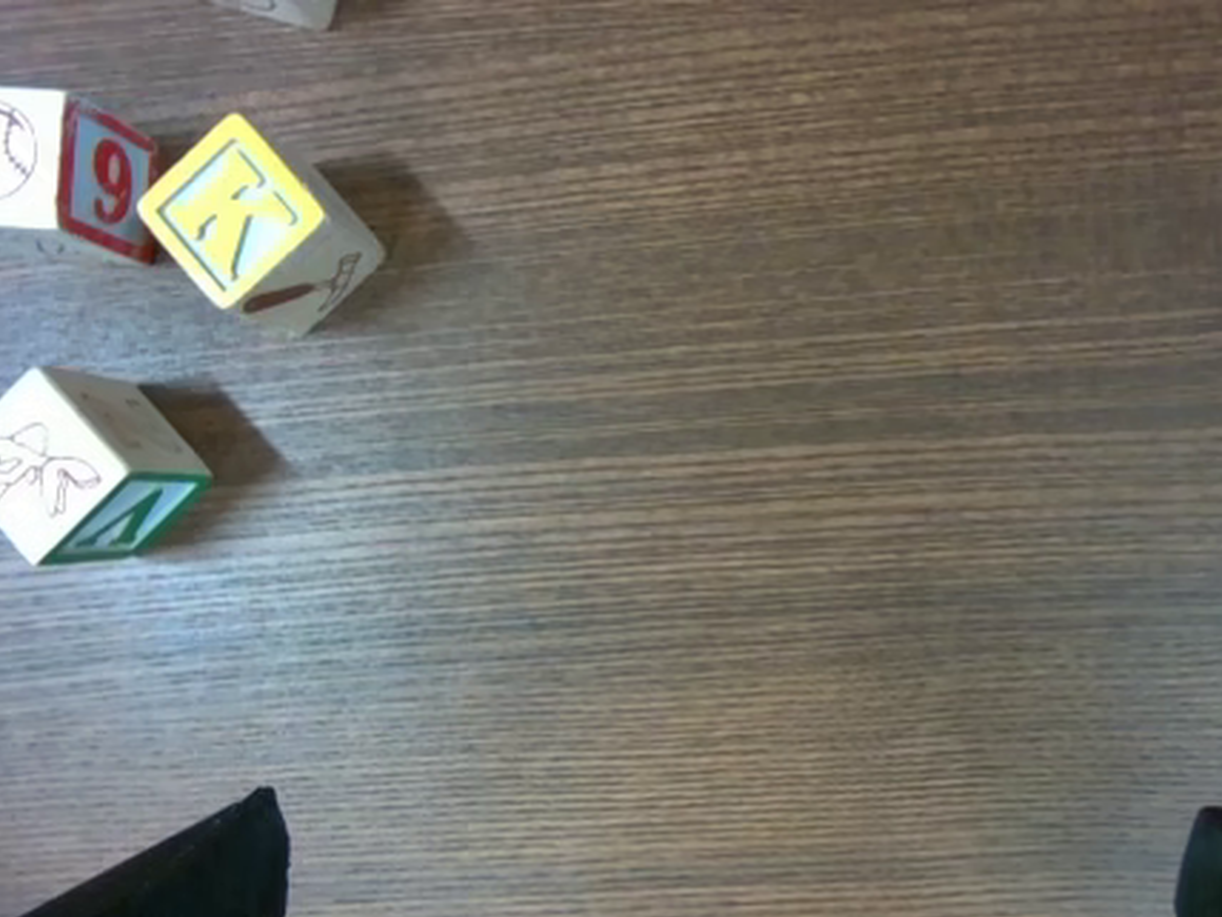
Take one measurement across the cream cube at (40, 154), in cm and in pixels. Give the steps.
True span ≈ 3.2 cm
Endpoints: (34, 246), (45, 89)
Span in the image = √((45 - 34)² + (246 - 89)²) = 157 px
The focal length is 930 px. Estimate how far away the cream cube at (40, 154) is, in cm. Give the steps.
Distance from the camera = focal length × true span / span in the image = 930 × 3.2 / 157 = 19.0 cm
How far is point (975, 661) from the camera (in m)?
0.21
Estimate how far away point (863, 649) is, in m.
0.21
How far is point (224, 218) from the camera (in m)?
0.19
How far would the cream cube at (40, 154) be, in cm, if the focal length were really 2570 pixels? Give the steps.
Distance from the camera = focal length × true span / span in the image = 2570 × 3.2 / 157 = 52.4 cm
